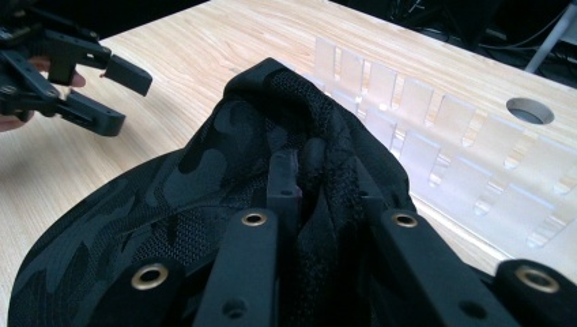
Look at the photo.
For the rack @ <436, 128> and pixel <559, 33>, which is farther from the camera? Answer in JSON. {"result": "pixel <559, 33>"}
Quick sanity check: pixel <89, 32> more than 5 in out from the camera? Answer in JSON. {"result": true}
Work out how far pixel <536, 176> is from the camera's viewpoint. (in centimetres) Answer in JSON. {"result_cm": 24}
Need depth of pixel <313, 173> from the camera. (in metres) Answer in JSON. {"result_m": 0.09}
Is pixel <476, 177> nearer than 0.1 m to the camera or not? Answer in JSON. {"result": false}
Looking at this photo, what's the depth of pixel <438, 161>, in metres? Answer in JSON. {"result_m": 0.23}
